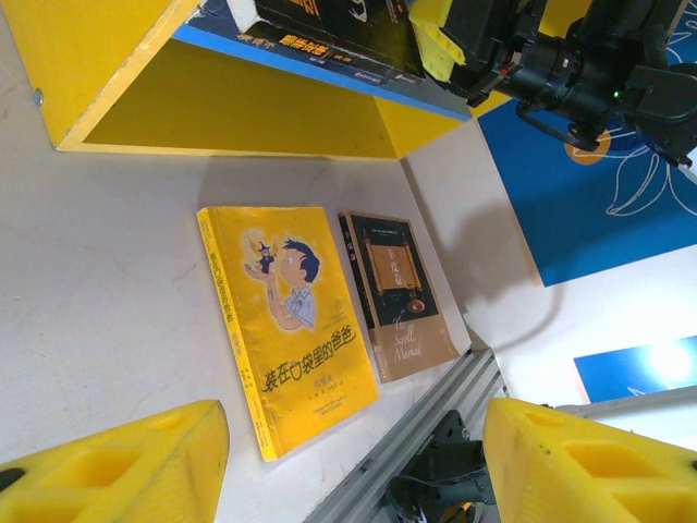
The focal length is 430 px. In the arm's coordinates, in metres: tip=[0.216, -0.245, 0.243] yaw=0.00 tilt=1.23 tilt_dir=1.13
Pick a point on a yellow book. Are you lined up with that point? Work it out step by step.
Yellow book: at (289, 316)
Going straight down, the gripper lands at: (13, 488)
Offset right in the image ≈ 0.156 m
Offset up in the image ≈ 0.145 m
Image right, in the arm's axes = (cos(yaw), sin(yaw)) = (cos(0.00), sin(0.00)) = (1.000, 0.000)
Image up, in the arm's axes = (-sin(yaw), cos(yaw)) = (0.000, 1.000)
Move = offset right × image right + offset up × image up = 0.156 × (1.000, 0.000) + 0.145 × (0.000, 1.000) = (0.156, 0.145) m
Target = tip + move = (0.216, -0.245) + (0.156, 0.145) = (0.372, -0.100) m
Distance to move = √(0.156² + 0.145²) = 0.213 m
Lined up (within 0.02 m)? 0.213 ≥ 0.02, so no
